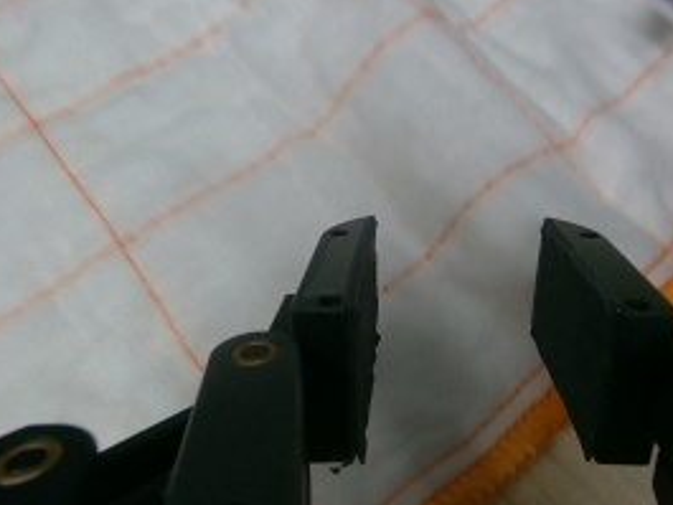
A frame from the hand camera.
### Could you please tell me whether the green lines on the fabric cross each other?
They do cross, but they're orange, not green.

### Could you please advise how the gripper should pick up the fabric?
Pinch a fold gently, then lift slowly.

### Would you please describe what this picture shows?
A black two-fingered gripper is open above a slightly rumpled white cloth with a grid of thin orange lines and a thick orange edge, which lies on a beige surface.

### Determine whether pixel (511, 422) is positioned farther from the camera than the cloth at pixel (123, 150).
no

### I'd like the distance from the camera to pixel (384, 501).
104 mm

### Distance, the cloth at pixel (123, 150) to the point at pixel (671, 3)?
166 mm

